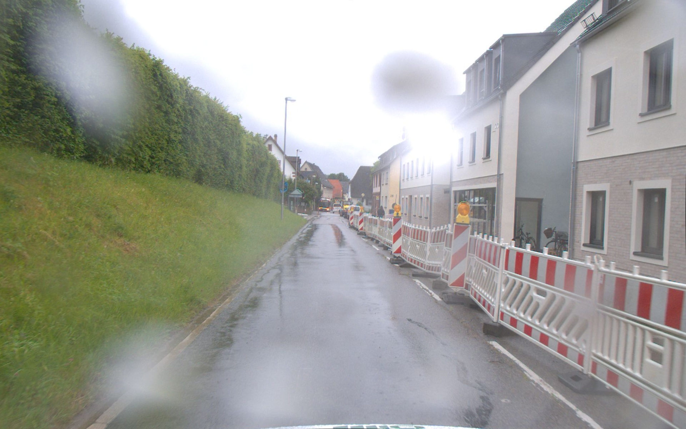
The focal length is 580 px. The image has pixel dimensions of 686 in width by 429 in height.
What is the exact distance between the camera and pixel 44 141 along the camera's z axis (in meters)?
12.4

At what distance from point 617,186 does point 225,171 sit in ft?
72.6

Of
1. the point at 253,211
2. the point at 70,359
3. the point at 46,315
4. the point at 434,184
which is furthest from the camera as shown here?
the point at 434,184

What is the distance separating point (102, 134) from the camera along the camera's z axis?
1508cm

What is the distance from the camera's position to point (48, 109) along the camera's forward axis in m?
12.2

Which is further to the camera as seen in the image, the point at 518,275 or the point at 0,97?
the point at 0,97

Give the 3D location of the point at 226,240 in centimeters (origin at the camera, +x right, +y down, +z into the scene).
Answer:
(-329, 75, 1557)

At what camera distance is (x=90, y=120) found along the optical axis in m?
14.4

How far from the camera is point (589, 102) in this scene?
15.2 meters

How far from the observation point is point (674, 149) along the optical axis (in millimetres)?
11410

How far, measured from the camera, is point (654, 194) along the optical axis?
12.4 m

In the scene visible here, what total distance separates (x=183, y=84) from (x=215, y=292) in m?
13.9

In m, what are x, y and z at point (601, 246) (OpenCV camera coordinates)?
(6.24, 0.83, 14.22)

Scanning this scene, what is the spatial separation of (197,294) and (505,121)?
1705 centimetres

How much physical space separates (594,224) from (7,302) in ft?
44.9

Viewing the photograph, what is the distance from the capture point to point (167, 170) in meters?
21.1

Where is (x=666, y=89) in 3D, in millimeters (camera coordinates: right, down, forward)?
(6618, -2414, 12018)

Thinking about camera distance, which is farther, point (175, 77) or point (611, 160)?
point (175, 77)

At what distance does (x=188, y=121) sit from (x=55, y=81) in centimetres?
1032

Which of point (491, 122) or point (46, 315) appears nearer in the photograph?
point (46, 315)

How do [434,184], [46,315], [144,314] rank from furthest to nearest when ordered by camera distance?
[434,184]
[144,314]
[46,315]

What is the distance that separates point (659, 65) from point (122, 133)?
12915mm

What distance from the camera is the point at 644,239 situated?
1256 centimetres
